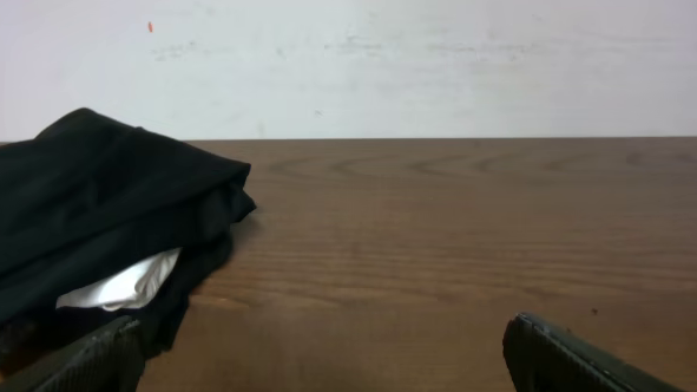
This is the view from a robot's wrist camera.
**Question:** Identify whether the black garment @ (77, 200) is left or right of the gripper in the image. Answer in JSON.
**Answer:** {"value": "left"}

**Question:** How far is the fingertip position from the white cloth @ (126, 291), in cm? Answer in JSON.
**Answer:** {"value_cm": 19.6}

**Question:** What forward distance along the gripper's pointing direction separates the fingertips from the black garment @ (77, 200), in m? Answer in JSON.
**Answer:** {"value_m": 0.173}

